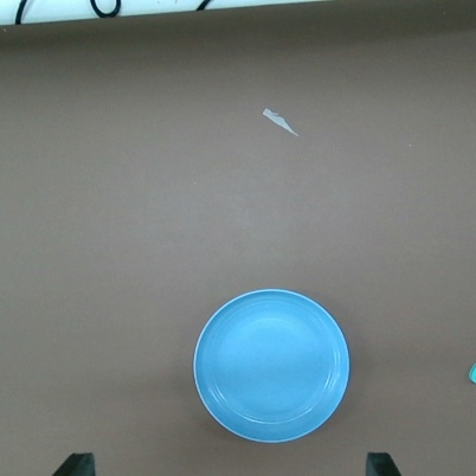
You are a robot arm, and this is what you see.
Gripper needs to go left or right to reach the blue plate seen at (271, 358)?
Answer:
right
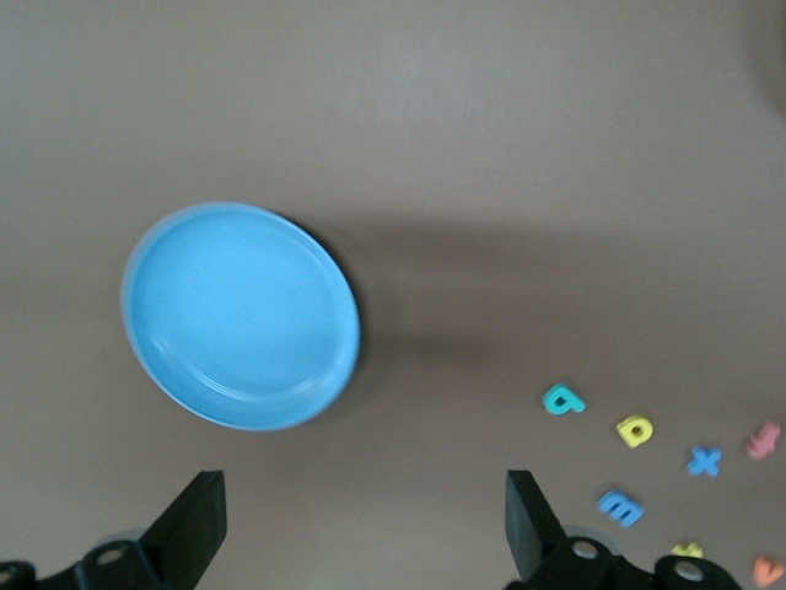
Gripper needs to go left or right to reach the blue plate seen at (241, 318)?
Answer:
left
